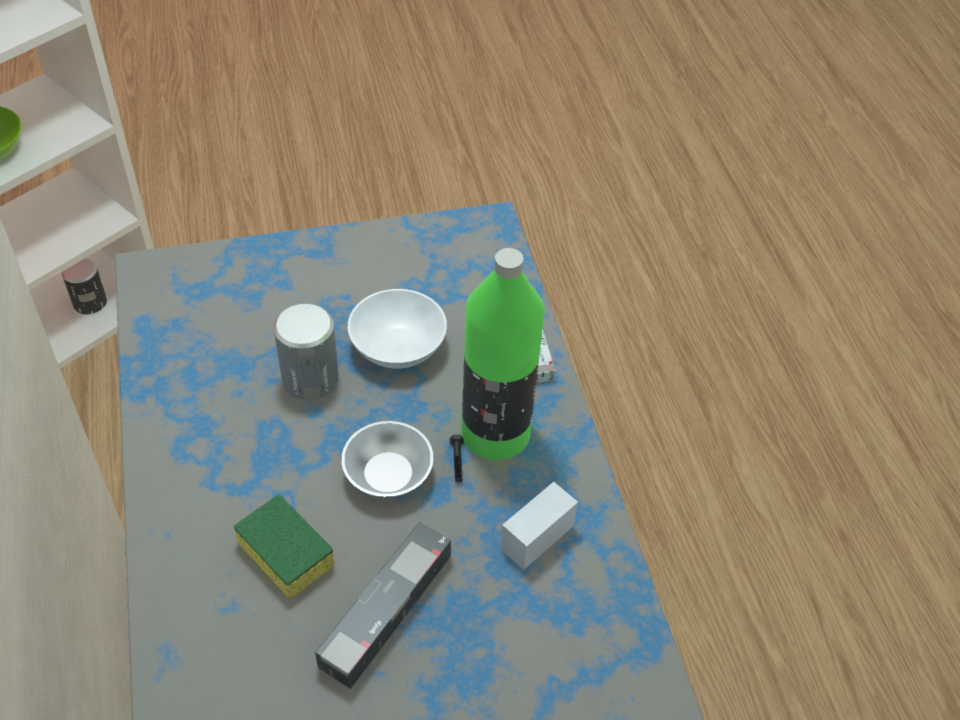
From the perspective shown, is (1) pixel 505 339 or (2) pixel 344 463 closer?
(1) pixel 505 339

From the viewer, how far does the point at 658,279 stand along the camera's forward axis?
2.64 m

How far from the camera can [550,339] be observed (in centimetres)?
152.9

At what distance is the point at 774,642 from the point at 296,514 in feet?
3.68

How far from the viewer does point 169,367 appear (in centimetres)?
147.4

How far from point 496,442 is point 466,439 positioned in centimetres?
4.8

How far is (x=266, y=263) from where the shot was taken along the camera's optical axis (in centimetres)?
160.3

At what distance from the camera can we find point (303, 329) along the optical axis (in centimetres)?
137.8

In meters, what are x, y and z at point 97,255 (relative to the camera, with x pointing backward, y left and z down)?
(-2.602, 0.890, -0.243)

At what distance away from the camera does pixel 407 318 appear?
1529mm

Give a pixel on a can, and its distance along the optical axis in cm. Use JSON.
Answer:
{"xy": [306, 351], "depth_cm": 137.0}

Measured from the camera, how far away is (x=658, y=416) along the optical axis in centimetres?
237.8

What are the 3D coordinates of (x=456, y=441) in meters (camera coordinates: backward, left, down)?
(-1.397, 0.029, 0.102)

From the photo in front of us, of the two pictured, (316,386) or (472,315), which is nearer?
(472,315)

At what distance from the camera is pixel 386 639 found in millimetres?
1230

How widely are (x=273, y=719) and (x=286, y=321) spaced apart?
47.6 centimetres

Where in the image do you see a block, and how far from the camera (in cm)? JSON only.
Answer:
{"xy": [538, 525], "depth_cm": 127.6}

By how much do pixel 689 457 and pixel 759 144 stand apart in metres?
1.07

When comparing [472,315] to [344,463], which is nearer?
[472,315]
